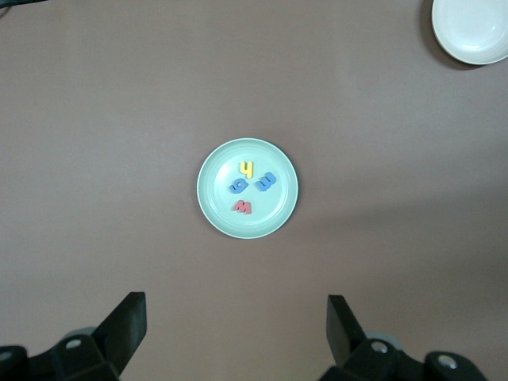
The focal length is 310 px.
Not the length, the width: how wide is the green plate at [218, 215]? Around 20.1 cm.
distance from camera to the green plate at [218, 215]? Around 63.0 cm.
